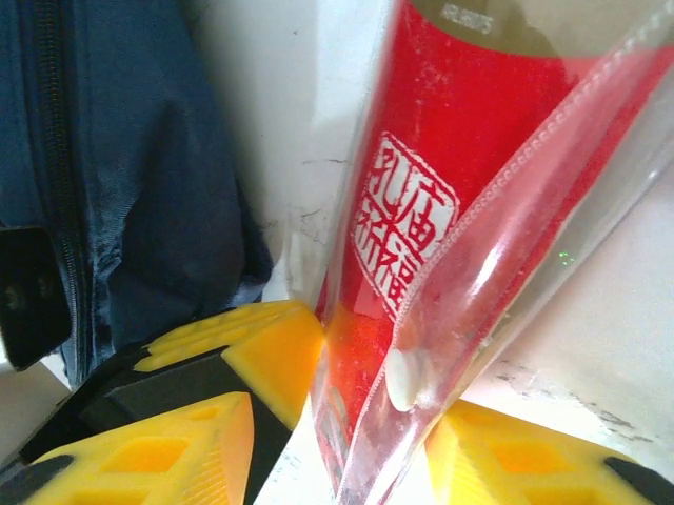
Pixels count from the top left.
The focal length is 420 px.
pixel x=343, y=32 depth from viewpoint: 0.12 metres
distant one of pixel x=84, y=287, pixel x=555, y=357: pixel x=84, y=287
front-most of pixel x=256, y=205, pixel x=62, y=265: pixel x=62, y=265
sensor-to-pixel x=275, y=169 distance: 0.17 metres
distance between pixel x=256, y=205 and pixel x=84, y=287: 0.08 metres
